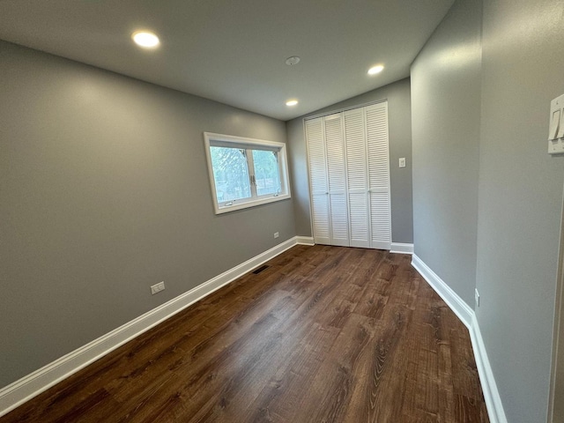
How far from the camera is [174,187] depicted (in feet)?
7.63

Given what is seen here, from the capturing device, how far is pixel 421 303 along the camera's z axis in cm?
205

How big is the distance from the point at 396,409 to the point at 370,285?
4.54 ft

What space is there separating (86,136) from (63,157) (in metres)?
0.23

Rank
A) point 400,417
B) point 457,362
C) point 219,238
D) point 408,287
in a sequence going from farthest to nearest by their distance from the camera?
point 219,238
point 408,287
point 457,362
point 400,417

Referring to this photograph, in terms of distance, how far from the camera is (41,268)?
5.02 ft

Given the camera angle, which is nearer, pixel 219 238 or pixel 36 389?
pixel 36 389

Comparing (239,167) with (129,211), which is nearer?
(129,211)

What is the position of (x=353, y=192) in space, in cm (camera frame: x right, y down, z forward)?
(120, -32, 364)

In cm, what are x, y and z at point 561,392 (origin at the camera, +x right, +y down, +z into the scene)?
(71, 46, 55)

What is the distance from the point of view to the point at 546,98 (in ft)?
2.07

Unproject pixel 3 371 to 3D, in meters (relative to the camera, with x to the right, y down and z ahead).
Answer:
(-1.76, 1.01, 1.38)

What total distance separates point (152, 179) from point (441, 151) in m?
2.71

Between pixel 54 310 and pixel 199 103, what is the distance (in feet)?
7.65

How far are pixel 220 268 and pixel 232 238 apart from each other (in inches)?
16.4

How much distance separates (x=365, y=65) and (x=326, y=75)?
16.4 inches

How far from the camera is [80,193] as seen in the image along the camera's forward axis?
5.59 ft

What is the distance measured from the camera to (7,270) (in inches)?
55.3

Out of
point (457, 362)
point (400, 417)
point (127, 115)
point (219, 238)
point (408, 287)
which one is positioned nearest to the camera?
point (400, 417)

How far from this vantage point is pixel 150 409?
1.31m

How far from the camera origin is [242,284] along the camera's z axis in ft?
9.29

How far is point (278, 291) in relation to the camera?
2.56 m

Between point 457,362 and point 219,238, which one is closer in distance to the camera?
point 457,362
